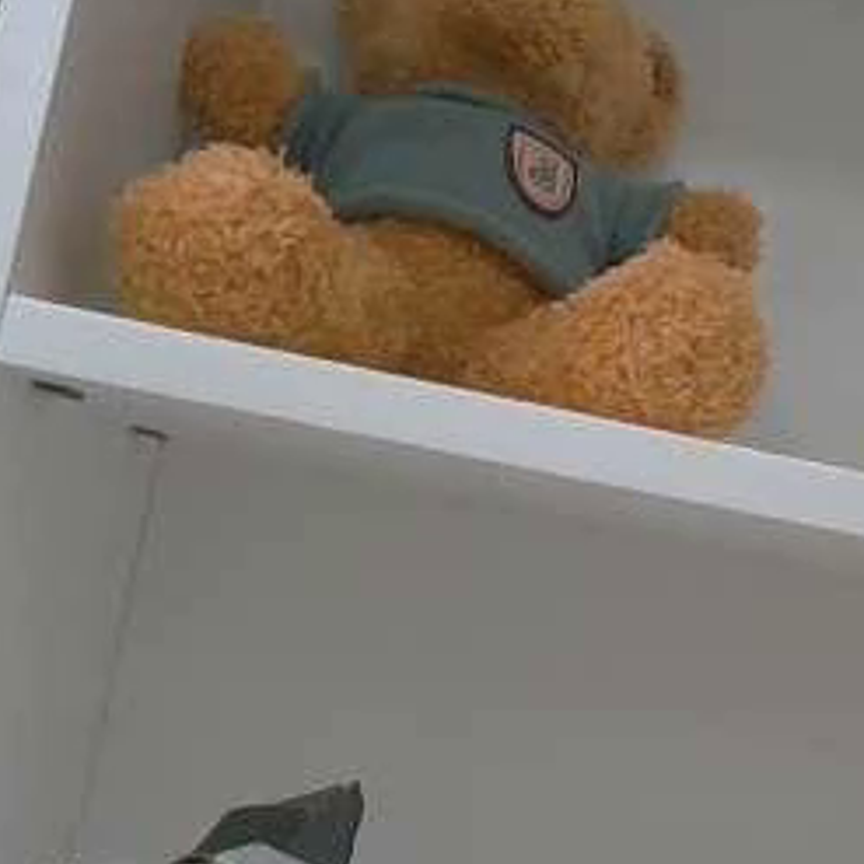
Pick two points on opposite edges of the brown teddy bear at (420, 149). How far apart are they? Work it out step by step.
Real size ≈ 21.6 cm
Edges: (186, 101), (758, 220)
Size in pixels = √((758 - 186)² + (220 - 101)²) = 584 px
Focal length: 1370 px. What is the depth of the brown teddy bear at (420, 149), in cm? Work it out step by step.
Depth = focal length · real size / size in pixels = 1370 · 21.6 / 584 = 50.7 cm
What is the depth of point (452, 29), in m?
0.508
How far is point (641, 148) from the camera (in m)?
0.585
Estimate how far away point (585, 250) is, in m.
0.507
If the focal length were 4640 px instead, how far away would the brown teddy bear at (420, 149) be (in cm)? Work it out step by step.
Depth = focal length · real size / size in pixels = 4640 · 21.6 / 584 = 171.6 cm
